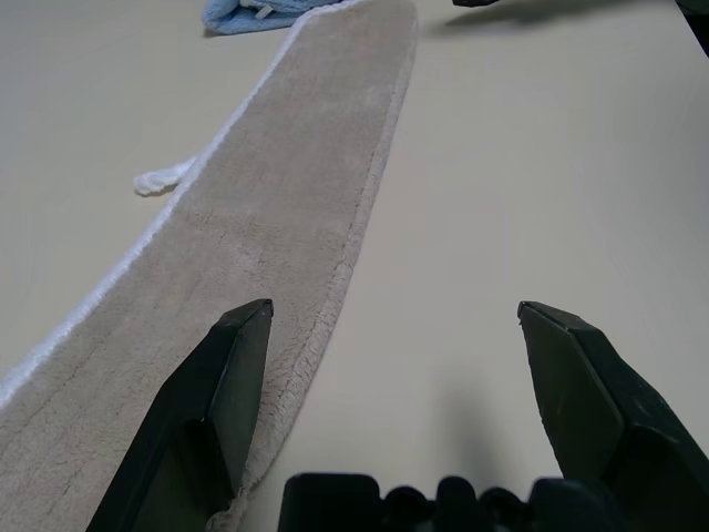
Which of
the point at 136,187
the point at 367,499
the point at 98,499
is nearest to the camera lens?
the point at 367,499

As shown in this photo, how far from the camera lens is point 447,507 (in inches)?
2.44

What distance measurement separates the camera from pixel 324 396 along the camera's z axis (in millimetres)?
180

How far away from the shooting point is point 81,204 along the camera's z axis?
11.11 inches

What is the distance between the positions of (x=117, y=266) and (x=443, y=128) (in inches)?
8.62

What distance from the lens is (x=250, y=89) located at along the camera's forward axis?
1.183 feet

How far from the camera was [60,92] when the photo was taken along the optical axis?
398 millimetres

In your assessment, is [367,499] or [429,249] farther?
[429,249]

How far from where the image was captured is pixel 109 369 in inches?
7.40

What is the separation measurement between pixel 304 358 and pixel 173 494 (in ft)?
0.39

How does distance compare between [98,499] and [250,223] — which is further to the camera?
[250,223]

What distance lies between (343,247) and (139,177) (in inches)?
6.36

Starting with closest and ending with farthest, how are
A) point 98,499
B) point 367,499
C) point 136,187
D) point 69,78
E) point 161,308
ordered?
1. point 367,499
2. point 98,499
3. point 161,308
4. point 136,187
5. point 69,78

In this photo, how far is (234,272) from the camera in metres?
0.22

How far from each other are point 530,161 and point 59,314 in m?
0.27

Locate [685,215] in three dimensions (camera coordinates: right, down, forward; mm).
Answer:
(170, -30, 223)

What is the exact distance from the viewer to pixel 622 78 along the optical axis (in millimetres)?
315

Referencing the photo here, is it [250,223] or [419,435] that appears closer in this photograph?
[419,435]

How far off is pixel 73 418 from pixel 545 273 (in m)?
0.21

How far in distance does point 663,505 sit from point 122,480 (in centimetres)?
8.4

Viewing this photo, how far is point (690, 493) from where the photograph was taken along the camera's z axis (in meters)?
0.07

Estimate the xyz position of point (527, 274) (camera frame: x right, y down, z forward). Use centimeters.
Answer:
(8.3, 0.1, 20.9)

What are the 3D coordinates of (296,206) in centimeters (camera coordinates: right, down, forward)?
(-3.2, -3.7, 24.5)
